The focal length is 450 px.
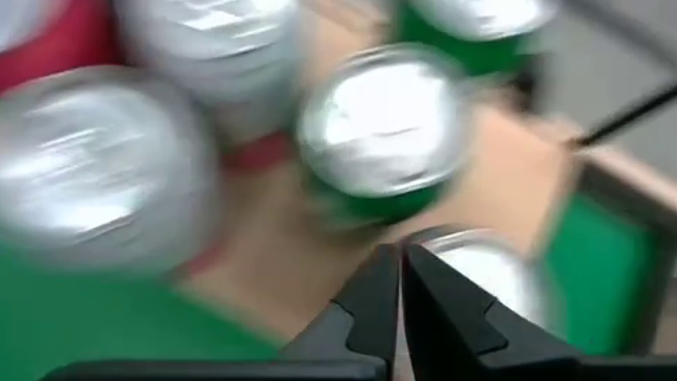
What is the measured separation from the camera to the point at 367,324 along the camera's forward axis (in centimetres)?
6.6

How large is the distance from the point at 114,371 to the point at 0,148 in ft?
0.433

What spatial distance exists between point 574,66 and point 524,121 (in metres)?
1.158

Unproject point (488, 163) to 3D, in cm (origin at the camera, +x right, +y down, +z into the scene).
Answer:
(9.6, -1.7, 28.4)

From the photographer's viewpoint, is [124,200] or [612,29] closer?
[124,200]

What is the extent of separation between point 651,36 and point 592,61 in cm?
25.0

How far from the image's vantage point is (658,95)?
0.717 ft

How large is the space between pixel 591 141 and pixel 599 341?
14.5cm

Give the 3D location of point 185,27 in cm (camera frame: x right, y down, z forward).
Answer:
(-5.0, -5.4, 15.2)

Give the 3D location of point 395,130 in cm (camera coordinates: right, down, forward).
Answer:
(1.9, -2.0, 14.8)

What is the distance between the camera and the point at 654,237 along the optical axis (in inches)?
12.88

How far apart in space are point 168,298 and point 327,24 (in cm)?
20.3

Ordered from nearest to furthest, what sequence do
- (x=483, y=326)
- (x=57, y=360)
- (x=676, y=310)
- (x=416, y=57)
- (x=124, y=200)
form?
(x=483, y=326), (x=124, y=200), (x=416, y=57), (x=57, y=360), (x=676, y=310)

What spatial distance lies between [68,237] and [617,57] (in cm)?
152.4

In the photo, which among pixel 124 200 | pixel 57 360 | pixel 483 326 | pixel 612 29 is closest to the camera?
pixel 483 326

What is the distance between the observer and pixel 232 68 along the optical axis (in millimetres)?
155

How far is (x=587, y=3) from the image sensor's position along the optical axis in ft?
4.375

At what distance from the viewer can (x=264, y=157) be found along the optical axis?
9.38 inches

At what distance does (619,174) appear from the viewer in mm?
323

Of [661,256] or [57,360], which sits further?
[661,256]

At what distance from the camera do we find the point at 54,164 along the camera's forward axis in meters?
0.136

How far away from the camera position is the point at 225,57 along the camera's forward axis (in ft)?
0.497

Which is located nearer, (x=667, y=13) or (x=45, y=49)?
(x=45, y=49)
